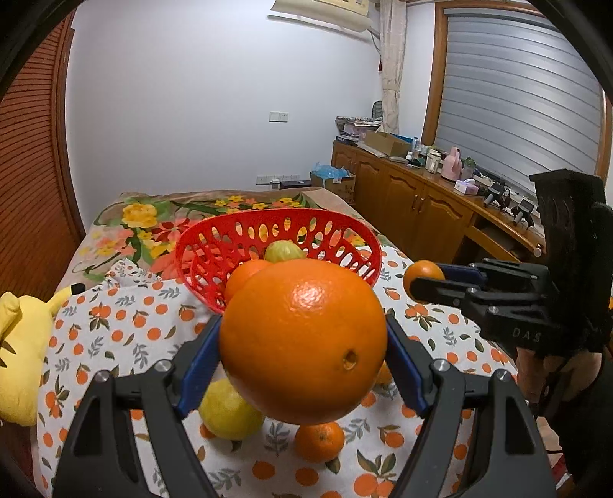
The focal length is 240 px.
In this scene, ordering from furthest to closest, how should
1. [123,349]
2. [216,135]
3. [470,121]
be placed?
[216,135], [470,121], [123,349]

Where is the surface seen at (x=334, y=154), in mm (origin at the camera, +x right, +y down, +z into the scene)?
(303, -1003, 2188)

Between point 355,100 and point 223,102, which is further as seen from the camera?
point 355,100

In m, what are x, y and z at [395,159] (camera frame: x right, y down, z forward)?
(0.682, -0.711, 1.556)

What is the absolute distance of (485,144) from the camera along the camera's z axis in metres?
1.165

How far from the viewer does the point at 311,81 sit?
1.710m

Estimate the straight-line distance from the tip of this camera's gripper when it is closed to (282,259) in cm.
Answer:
19.5

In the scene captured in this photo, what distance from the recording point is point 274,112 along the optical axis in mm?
1787

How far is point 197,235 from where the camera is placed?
29.2cm

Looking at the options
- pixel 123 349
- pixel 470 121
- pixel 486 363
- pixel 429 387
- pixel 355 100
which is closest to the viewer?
pixel 429 387

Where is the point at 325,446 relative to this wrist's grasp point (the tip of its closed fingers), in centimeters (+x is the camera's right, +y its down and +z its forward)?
(1.8, 12.7, 1.9)

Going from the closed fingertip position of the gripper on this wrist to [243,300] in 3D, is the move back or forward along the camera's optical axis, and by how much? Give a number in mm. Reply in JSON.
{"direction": "back", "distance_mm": 43}

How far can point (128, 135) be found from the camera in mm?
1350

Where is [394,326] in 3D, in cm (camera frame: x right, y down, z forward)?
(4.1, 3.3, 9.8)

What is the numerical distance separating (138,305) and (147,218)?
0.905m

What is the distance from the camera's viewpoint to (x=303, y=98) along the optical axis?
1792 millimetres

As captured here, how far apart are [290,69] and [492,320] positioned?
2.227 m

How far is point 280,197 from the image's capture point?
135.1 cm

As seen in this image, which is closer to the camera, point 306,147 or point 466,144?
point 466,144

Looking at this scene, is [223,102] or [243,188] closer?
[223,102]

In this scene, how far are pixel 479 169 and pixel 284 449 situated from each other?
1889 millimetres

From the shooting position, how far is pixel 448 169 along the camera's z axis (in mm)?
1324

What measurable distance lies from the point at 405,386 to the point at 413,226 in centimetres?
156.6

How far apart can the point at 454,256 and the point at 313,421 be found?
1.423 metres

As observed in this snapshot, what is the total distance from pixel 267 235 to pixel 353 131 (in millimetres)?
1900

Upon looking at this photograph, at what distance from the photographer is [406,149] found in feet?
5.242

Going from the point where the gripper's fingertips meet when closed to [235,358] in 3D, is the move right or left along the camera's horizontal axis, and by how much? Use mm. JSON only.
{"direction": "left", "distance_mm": 25}
